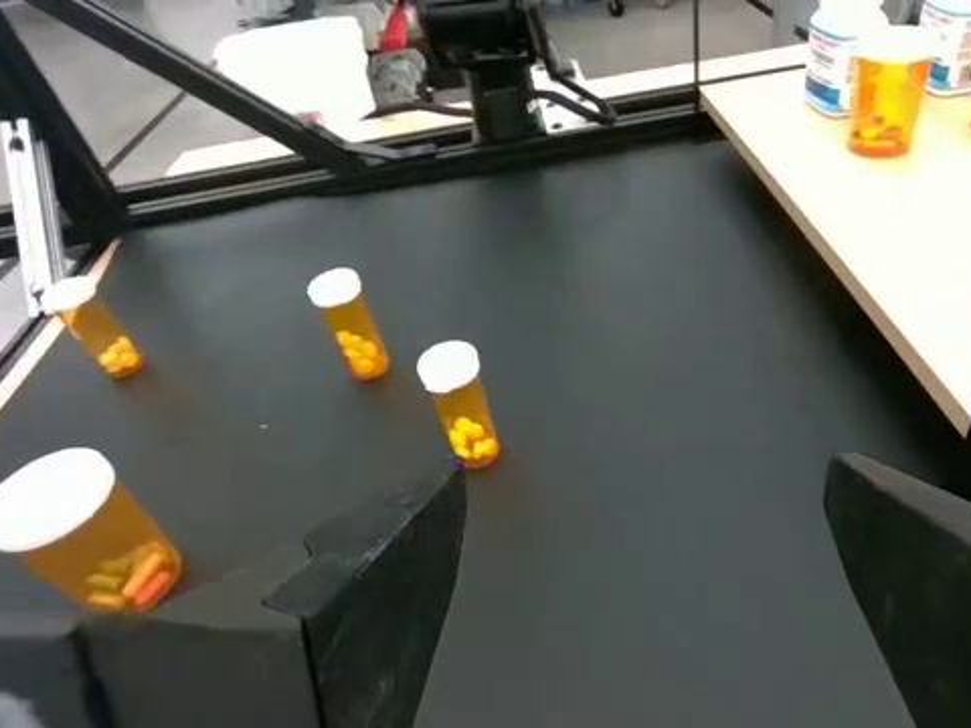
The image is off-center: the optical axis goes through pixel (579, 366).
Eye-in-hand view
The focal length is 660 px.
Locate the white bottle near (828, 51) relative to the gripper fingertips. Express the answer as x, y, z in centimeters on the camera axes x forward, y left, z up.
(32.7, -15.5, 22.9)

